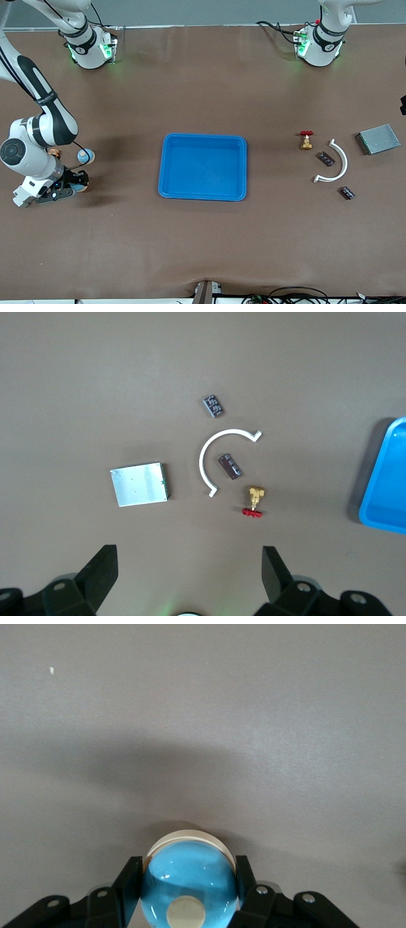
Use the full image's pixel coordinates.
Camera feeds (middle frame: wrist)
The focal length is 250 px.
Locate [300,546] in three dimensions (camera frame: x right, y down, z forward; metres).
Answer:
(0.250, 0.210, 0.641)

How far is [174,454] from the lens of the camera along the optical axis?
2.049 feet

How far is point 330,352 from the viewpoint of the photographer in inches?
21.43

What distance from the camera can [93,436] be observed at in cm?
63.5

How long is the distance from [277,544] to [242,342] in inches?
19.99

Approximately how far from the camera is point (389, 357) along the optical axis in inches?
21.10

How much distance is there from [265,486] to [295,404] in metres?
0.210

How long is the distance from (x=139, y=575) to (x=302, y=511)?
487 mm

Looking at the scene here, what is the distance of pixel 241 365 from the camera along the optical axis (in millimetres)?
568

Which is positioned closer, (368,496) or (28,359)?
(368,496)

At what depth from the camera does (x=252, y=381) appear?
57.2 centimetres

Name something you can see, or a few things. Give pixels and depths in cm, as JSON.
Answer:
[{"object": "capacitors", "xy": [230, 466], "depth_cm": 59.0}]

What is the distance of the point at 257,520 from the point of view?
638mm

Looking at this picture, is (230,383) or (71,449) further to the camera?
(71,449)

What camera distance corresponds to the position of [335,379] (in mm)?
555

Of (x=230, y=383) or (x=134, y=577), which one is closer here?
(x=230, y=383)

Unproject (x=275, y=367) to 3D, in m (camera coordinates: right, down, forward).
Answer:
(0.161, -0.227, 0.562)

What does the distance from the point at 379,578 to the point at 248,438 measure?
0.504m
